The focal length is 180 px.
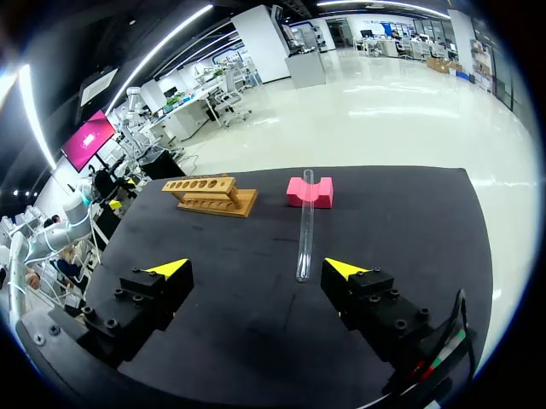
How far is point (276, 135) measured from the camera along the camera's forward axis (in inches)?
86.21

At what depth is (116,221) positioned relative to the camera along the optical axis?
5.059 ft

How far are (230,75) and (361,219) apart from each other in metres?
3.495

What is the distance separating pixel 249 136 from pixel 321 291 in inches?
96.21

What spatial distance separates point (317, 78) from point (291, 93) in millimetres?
649

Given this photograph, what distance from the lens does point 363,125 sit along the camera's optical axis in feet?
5.628

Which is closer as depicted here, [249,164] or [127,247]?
[127,247]

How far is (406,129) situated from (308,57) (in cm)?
241.5

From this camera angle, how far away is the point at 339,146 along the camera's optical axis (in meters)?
1.644

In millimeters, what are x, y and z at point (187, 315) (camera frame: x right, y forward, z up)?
(-139, 262, -218)

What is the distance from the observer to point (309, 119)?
2.199 m

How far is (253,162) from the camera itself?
6.434ft

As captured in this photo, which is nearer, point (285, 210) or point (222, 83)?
point (285, 210)

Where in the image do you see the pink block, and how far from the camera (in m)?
[324,194], 0.289 m

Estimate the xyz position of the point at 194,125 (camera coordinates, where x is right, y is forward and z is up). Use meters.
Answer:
(-1.525, 3.616, 1.638)

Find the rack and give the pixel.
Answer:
(211, 194)

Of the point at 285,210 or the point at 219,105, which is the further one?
the point at 219,105

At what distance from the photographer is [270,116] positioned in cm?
268.8

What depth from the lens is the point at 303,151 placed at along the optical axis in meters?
1.793

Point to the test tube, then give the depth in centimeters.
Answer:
[304, 231], 29.5 centimeters
